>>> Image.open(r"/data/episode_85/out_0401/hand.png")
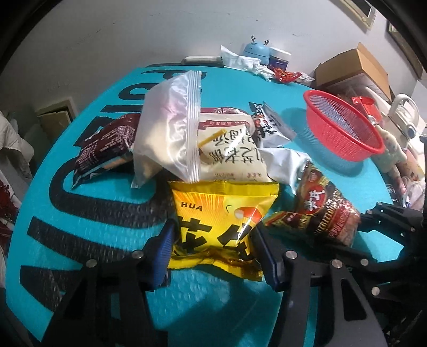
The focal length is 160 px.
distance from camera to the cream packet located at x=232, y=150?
4.9 in.

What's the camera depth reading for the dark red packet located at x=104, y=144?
4.8 in.

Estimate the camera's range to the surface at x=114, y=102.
9.4 in.

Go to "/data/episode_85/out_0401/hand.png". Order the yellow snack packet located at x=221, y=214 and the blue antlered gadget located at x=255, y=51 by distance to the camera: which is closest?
The yellow snack packet.

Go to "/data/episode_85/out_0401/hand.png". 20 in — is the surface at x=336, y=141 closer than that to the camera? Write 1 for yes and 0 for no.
1

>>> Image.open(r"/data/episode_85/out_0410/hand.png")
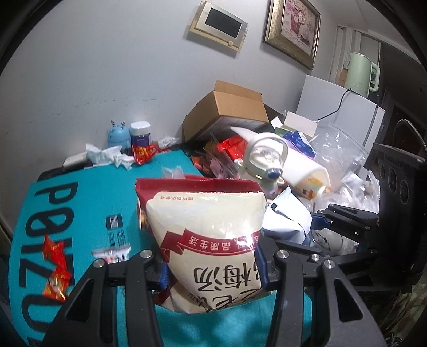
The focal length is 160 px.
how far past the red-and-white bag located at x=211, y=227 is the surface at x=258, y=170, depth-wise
9.0 in.

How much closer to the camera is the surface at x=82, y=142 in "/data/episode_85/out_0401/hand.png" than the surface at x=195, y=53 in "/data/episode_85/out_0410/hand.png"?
11.5 in.

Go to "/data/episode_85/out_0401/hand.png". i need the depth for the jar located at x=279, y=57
14.9 in.

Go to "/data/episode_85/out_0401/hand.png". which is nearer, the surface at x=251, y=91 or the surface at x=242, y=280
The surface at x=242, y=280.

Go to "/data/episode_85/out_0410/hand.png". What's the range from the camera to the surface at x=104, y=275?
2.2 in.

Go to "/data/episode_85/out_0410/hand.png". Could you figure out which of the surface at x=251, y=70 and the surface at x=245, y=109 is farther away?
The surface at x=251, y=70.

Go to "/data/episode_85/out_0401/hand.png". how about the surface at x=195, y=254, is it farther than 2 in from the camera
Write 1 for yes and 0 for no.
1

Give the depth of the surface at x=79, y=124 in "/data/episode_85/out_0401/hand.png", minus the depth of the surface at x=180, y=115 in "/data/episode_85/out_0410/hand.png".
-15.9 in.

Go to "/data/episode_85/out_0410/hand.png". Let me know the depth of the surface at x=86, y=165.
16.4 in.

